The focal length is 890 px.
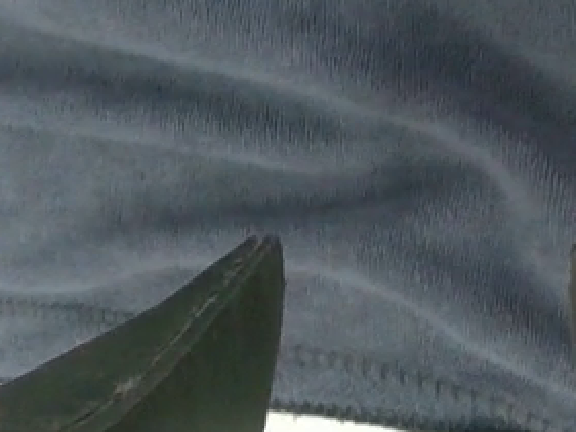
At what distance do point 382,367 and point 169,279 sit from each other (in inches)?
2.53

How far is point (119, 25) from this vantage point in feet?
0.706

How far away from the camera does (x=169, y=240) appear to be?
0.239 meters

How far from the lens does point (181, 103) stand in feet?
0.712

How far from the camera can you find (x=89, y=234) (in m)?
0.255

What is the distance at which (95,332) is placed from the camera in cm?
27.7

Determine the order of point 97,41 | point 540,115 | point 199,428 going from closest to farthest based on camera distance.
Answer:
point 199,428 < point 540,115 < point 97,41

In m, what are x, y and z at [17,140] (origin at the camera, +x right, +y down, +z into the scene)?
(-0.072, -0.021, 0.253)

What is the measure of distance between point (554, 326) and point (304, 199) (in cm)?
6.4

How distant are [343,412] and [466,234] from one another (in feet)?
0.224

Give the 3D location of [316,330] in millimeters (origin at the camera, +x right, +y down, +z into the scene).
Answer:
(8, 28, 227)

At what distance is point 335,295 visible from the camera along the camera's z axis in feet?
0.715

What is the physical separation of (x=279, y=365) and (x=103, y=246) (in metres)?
0.059

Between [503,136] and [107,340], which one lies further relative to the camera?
[503,136]

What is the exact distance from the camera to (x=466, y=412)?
215 mm

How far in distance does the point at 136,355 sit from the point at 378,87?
103 mm

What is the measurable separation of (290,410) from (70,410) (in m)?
0.168

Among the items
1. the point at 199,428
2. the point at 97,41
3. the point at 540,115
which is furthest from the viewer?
the point at 97,41

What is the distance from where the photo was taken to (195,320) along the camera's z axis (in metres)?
0.108

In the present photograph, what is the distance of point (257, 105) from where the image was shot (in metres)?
0.207

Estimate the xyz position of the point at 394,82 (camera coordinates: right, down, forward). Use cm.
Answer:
(2.3, -2.8, 18.4)

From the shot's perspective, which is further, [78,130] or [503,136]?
[78,130]
